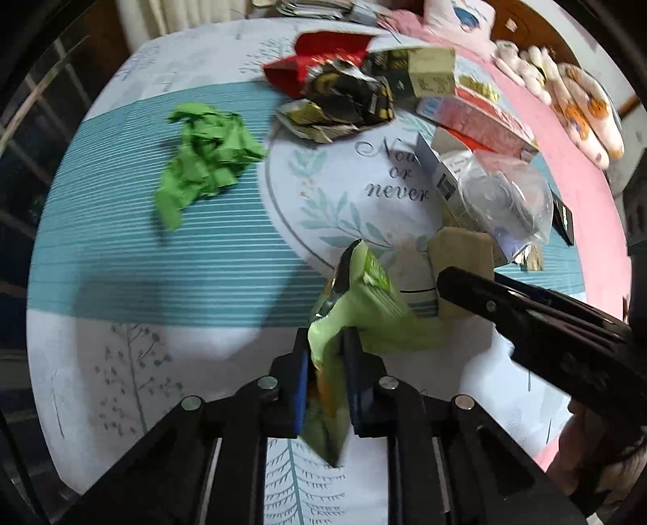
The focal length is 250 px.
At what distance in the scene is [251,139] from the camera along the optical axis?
0.418 ft

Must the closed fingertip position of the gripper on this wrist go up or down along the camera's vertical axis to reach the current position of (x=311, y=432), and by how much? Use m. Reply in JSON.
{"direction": "down", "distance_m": 0.053}

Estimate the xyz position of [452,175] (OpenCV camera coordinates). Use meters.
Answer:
(0.087, -0.065, 0.140)

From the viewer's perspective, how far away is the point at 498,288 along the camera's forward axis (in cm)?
9.6

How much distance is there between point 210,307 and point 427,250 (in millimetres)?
146

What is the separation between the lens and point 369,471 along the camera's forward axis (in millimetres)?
123

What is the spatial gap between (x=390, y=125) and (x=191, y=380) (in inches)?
9.83

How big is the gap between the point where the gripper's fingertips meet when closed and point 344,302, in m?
0.03

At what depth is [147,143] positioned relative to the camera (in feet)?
0.51

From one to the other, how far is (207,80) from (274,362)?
270 mm

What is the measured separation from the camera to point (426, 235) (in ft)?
0.55

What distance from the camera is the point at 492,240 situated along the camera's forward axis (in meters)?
0.13

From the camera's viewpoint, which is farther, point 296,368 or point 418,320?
point 418,320

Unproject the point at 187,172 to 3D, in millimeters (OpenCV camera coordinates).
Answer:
(-73, -54, 112)

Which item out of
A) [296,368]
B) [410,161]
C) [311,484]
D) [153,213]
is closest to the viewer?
[296,368]

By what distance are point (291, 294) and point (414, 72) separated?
0.20 meters

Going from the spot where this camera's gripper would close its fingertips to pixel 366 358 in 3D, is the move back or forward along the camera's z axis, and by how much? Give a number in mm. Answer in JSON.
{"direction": "back", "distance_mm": 37}

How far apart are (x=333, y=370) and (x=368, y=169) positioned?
141 mm

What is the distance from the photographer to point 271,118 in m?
0.17

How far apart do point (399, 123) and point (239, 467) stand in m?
0.25

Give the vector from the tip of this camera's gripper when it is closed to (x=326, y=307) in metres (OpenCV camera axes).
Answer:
(0.002, -0.019, -0.017)

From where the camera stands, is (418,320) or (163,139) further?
(163,139)

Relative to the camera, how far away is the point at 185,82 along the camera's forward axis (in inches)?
6.96

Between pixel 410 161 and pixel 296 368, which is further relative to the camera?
pixel 410 161

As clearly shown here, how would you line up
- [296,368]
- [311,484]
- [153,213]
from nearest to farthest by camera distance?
1. [296,368]
2. [311,484]
3. [153,213]

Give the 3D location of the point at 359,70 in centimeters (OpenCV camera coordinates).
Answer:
(2.5, -13.6, 12.5)

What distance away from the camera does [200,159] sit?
0.385 feet
